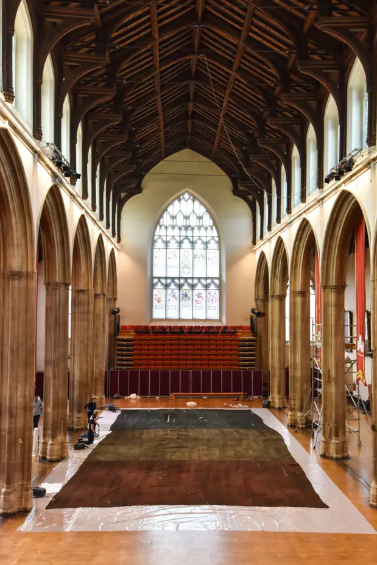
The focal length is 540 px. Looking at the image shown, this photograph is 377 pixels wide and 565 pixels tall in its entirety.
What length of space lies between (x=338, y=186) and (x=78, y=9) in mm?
6416

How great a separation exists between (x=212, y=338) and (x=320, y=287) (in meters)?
10.3

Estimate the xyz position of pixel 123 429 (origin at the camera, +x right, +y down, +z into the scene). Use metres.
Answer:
(-1.86, 4.25, 15.66)

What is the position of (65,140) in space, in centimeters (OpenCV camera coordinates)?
(-292, -337, 1288)

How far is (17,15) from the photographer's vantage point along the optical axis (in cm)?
907

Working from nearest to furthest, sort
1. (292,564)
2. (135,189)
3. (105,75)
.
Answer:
(292,564) → (105,75) → (135,189)

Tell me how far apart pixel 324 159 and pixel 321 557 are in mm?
9266

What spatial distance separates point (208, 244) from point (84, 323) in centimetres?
1053

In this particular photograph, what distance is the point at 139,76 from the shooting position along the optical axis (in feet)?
48.6

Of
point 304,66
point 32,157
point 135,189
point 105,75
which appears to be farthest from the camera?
point 135,189

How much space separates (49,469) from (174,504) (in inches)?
135

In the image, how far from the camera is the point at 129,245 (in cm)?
2450

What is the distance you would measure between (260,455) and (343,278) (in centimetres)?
463

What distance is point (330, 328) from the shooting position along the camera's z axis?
12.9 metres

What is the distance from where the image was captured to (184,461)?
40.2ft

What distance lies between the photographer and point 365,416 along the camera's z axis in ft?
58.0

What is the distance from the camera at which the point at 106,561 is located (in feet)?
23.9

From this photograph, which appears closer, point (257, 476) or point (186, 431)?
point (257, 476)

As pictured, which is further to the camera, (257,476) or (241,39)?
(241,39)

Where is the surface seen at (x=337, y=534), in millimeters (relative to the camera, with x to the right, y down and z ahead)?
(2248, 3805, 8214)

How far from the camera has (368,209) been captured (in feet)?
33.3

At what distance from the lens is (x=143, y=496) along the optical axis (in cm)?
982
